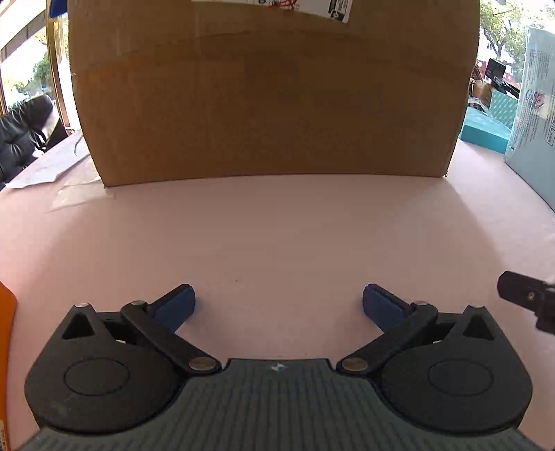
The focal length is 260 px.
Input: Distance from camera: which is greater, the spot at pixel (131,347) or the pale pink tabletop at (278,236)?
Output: Of the spot at pixel (131,347) and the pale pink tabletop at (278,236), the camera is farther from the pale pink tabletop at (278,236).
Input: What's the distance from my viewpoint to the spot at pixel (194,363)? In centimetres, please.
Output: The spot at pixel (194,363) lies at roughly 6.0 centimetres from the camera.
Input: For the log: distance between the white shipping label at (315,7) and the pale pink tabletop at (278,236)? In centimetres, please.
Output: From the white shipping label at (315,7) to the pale pink tabletop at (278,236) it is 20.1 centimetres.
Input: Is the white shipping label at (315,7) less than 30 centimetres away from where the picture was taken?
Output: Yep
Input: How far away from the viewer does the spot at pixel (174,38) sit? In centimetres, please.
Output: In camera coordinates, the spot at pixel (174,38) has a depth of 17.3 centimetres.
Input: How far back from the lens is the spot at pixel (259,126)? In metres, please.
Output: The spot at pixel (259,126) is at a depth of 0.238 metres.
